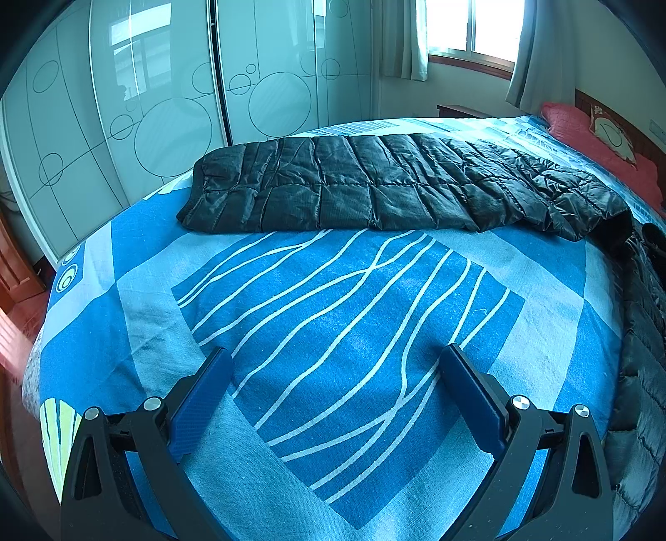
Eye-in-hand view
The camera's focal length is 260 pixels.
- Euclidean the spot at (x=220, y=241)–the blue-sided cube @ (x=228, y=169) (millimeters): No blue-sided cube visible
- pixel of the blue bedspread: (x=354, y=316)
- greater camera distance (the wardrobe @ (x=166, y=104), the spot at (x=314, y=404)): wardrobe @ (x=166, y=104)
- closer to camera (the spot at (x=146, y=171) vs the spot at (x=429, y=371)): spot at (x=429, y=371)
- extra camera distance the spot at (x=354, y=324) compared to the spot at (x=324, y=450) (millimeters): 38
